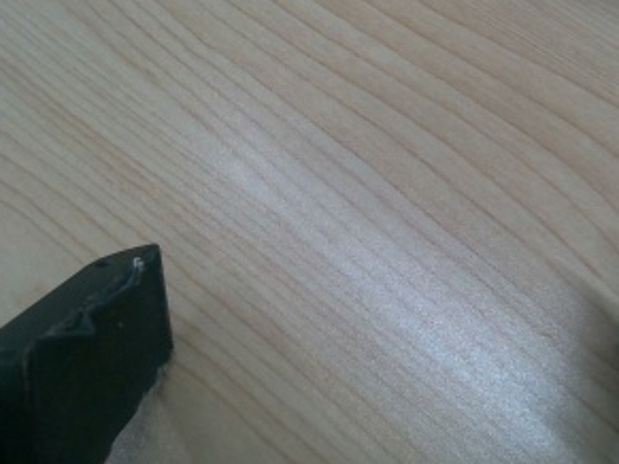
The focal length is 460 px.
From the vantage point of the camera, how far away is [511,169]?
113 millimetres

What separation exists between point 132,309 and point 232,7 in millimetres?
110

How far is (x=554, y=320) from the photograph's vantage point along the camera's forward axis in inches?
3.77

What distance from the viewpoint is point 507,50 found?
13.1 cm

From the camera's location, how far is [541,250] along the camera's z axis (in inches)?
4.05

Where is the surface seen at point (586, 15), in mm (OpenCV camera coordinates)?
(85, -67, 134)

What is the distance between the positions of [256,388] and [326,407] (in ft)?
0.049

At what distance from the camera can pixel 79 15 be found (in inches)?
5.99

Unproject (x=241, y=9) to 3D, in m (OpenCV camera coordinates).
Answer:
(-0.021, -0.070, 0.148)

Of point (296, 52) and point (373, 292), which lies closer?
point (373, 292)

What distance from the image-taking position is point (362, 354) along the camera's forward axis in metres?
0.097

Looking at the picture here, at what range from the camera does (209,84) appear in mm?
135

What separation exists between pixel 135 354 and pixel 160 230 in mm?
44

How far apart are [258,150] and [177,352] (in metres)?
0.054

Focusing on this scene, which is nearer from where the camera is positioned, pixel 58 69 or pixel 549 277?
pixel 549 277

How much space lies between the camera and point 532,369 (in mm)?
92

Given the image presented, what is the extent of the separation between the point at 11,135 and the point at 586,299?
0.497 ft

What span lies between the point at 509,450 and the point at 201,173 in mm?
95

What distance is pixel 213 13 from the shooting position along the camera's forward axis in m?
0.148

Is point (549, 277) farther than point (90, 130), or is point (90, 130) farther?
point (90, 130)

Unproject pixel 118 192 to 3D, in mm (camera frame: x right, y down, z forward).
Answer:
(-48, -10, 121)
